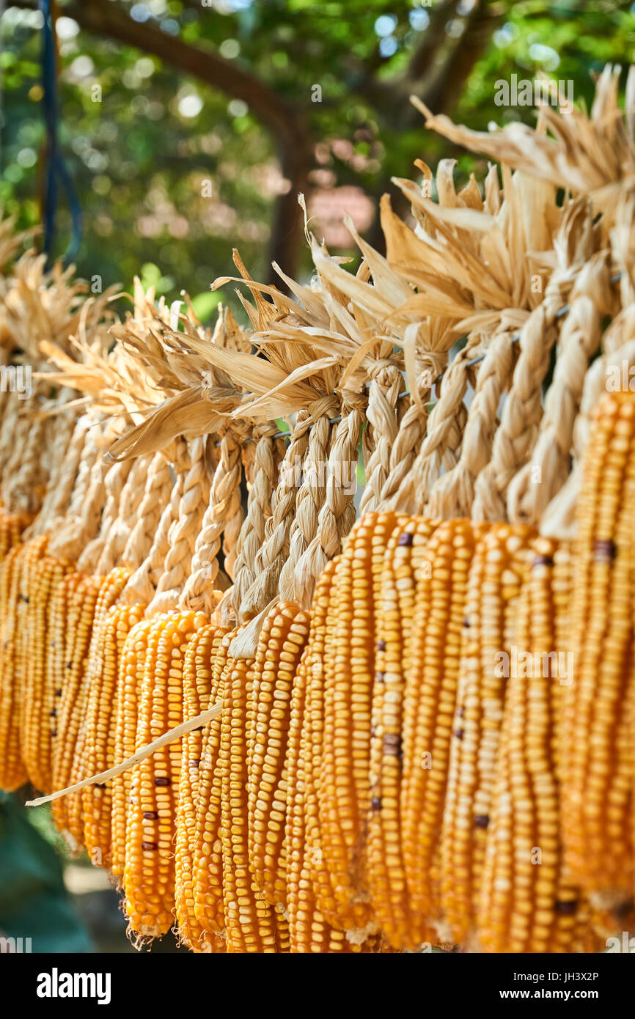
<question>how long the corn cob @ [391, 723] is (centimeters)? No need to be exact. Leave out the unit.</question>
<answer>18</answer>
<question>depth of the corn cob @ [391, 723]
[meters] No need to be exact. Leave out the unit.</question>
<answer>0.57</answer>
